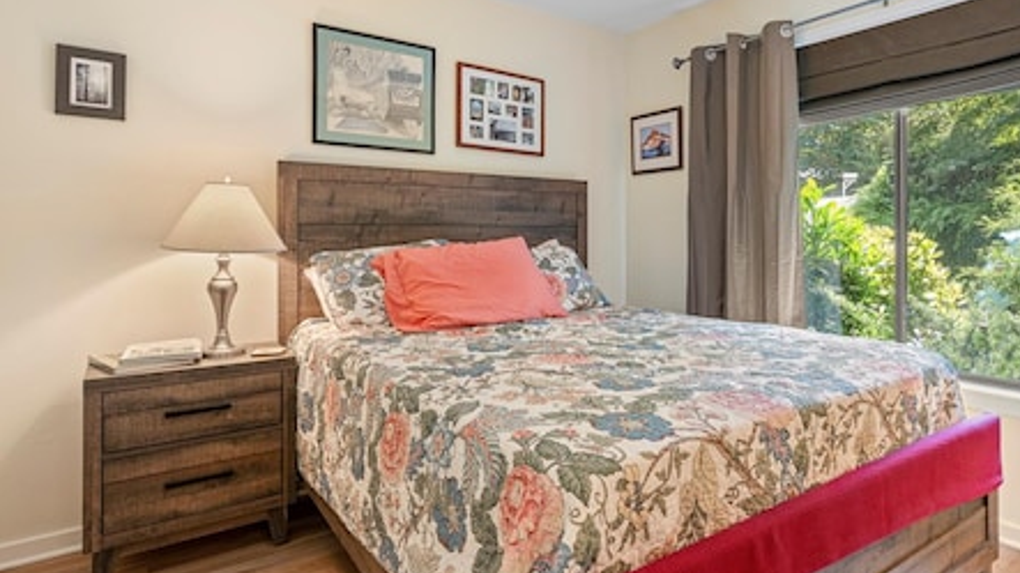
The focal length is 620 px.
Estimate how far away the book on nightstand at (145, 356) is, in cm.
200.8
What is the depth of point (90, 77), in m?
2.193
